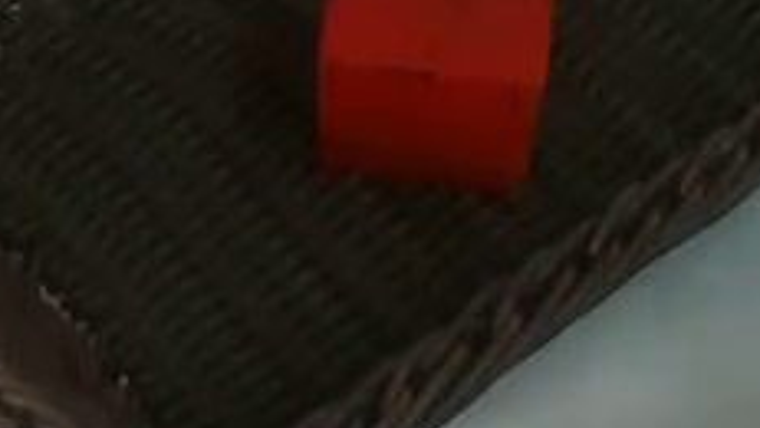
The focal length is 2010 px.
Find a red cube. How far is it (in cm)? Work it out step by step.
Position in the image: (439, 34)
Endpoints: (322, 20), (550, 49)
Size in pixels = √((550 - 322)² + (49 - 20)²) = 230 px
Real size ≈ 5.0 cm
Depth = focal length · real size / size in pixels = 2010 · 5.0 / 230 = 43.7 cm
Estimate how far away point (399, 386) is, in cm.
39.0
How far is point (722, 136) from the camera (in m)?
0.424
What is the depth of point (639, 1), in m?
0.508
